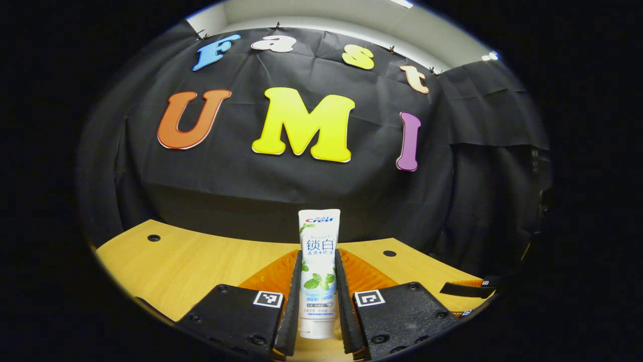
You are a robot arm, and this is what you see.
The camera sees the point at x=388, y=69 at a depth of sixty centimetres.
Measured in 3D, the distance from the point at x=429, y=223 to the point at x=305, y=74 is ninety-eight centimetres.
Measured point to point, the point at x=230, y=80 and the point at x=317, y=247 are sixty-nine centimetres apart.
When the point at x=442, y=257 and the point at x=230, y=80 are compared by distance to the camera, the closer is the point at x=230, y=80.
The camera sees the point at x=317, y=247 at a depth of twelve centimetres.
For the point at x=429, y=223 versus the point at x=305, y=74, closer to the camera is the point at x=305, y=74.
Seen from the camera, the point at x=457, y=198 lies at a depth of sixty-three centimetres.
